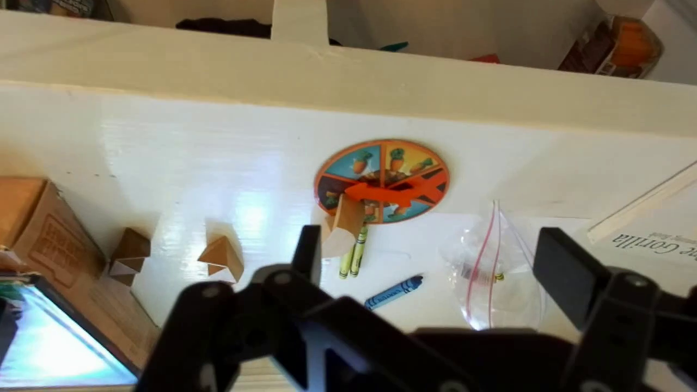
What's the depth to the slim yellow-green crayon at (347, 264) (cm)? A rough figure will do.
37 cm
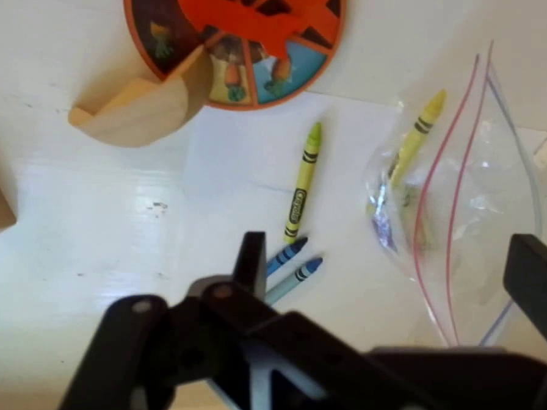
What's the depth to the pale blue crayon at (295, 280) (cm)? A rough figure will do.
33 cm
